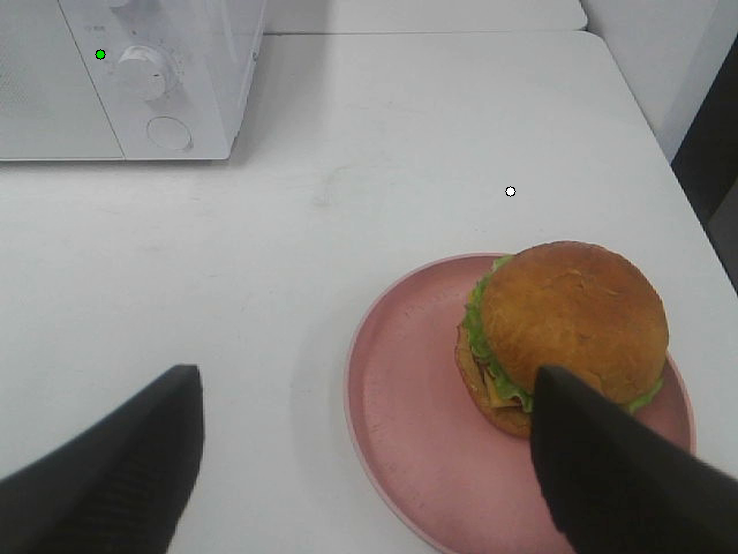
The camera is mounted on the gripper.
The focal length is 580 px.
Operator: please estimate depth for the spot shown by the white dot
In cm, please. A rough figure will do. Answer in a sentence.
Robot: It's 52 cm away.
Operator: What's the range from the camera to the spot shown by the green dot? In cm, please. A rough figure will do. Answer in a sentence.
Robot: I'd say 44 cm.
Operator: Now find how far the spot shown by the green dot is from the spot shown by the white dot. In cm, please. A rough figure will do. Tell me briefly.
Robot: Somewhere around 35 cm.
